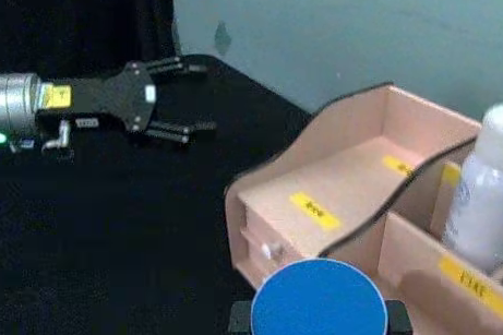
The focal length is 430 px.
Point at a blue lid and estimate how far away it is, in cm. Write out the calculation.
Pixel: (319, 312)
Endpoints: (252, 320), (386, 320)
Apparent size = 386 - 252 = 134 px
Actual size ≈ 4.6 cm
Depth = focal length · actual size / apparent size = 430 · 4.6 / 134 = 14.8 cm
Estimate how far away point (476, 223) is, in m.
0.258
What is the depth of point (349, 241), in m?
0.289
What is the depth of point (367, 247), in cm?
30.5
